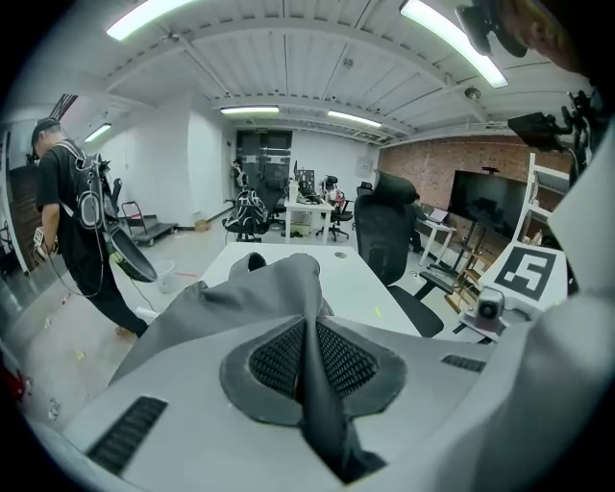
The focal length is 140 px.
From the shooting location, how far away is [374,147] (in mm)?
4414

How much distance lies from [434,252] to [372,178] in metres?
3.629

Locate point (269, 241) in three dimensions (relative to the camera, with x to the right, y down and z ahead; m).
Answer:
(-0.685, -0.074, 2.481)

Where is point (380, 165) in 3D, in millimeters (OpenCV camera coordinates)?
(2518, -2843, 4453)

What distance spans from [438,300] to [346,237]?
6.538 ft

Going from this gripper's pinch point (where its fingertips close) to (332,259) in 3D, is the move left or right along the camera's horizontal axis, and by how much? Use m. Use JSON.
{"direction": "right", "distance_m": 0.094}

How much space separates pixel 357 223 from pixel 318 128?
472.4 cm

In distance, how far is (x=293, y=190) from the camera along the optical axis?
165.4 cm

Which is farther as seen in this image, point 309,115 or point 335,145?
point 335,145

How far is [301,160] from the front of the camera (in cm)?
450.4

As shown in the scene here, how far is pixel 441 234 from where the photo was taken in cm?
227.1

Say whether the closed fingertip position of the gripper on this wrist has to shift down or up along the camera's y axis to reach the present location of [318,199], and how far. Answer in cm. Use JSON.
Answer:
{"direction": "up", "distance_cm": 64.8}

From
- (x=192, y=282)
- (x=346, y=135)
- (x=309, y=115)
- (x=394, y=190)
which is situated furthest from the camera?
(x=346, y=135)

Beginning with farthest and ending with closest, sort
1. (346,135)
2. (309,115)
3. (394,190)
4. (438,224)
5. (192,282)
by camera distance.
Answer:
(346,135) > (309,115) > (438,224) > (192,282) > (394,190)

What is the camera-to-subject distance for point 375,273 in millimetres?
816

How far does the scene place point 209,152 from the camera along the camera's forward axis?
267.0 cm

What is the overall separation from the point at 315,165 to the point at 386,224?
466.3 centimetres

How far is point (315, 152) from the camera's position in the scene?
14.435 ft

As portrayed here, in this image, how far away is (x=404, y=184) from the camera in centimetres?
70.4

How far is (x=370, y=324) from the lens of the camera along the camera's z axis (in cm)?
33.1

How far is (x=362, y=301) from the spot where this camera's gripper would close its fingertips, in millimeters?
351

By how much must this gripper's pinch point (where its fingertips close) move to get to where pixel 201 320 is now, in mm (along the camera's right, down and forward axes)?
(-171, 60, 67)

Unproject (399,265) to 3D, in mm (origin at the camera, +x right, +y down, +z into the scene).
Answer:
(602, 132, 871)

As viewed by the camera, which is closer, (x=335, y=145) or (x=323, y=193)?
(x=323, y=193)

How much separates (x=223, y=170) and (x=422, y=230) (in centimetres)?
536.8

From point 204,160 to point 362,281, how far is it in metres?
3.865

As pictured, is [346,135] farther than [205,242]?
Yes
